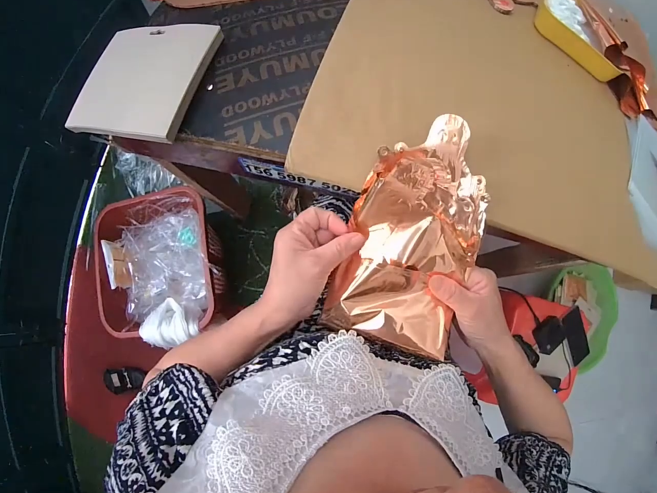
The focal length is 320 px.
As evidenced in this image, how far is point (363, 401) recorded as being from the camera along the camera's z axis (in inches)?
9.38

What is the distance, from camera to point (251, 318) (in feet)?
1.007

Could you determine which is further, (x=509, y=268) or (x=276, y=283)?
(x=509, y=268)

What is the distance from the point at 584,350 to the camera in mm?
633

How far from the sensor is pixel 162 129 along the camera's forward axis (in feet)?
0.970

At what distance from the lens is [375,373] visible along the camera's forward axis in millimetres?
264

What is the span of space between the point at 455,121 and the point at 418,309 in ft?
0.647

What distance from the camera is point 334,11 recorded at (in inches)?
13.55

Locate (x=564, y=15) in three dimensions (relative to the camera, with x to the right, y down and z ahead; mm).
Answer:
(353, -353, 281)

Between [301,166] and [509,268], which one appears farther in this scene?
[509,268]

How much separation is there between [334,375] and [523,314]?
612mm

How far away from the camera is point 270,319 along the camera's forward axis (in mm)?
304

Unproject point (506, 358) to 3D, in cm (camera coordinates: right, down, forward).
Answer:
(19.5, 12.8, 29.5)

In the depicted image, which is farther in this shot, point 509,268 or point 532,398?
point 509,268

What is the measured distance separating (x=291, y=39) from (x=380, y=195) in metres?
0.239

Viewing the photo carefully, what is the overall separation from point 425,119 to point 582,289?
1.260m

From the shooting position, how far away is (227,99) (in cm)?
32.7

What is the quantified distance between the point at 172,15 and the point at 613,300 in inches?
67.82

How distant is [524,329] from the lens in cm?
63.1

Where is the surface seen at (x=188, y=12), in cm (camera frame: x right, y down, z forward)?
(-22.2, -34.2, 34.1)

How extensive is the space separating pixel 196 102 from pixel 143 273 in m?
0.584
